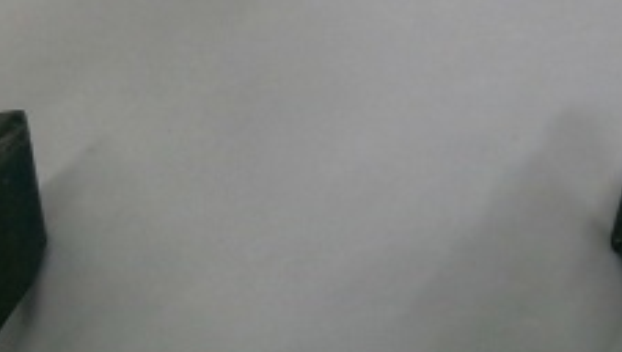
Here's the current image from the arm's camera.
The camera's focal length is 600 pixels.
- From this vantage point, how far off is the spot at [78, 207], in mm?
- It's about 96 mm away.
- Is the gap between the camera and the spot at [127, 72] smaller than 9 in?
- Yes.
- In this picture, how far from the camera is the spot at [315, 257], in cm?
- Around 9.7 cm.
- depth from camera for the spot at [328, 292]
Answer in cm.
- 9.5 cm from the camera.
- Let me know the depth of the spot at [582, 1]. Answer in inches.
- The depth is 4.8 in.
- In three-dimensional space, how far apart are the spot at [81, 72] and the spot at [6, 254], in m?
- They're about 0.042 m apart.
